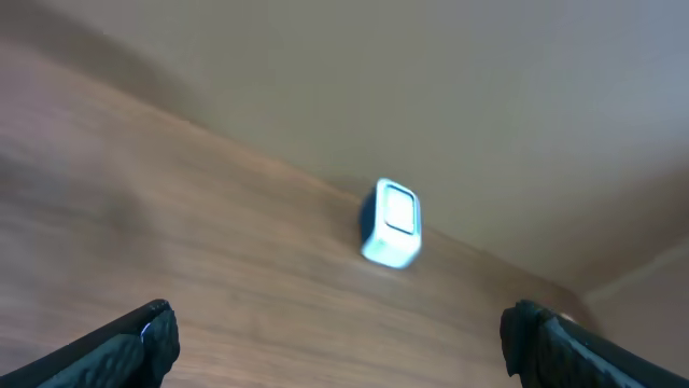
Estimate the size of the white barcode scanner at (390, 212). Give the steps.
Actual span ≈ 14.5 cm
Edges: (390, 180), (390, 266)
Span in the image = 266 - 180 = 86 px
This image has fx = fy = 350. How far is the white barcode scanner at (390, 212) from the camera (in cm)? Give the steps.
Distance = focal length · actual span / span in the image = 350 · 14.5 / 86 = 59.0 cm
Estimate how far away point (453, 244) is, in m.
0.767
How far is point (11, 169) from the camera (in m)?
0.361
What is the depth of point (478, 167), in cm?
65.8
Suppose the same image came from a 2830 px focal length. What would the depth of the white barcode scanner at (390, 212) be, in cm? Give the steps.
Distance = focal length · actual span / span in the image = 2830 · 14.5 / 86 = 477.2 cm
